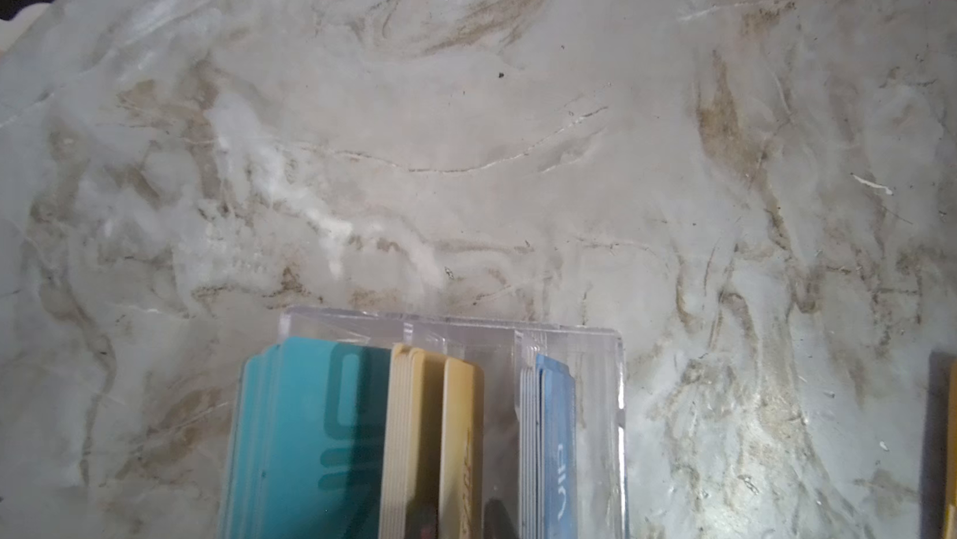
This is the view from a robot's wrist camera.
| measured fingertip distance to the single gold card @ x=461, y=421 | 0.03 meters |
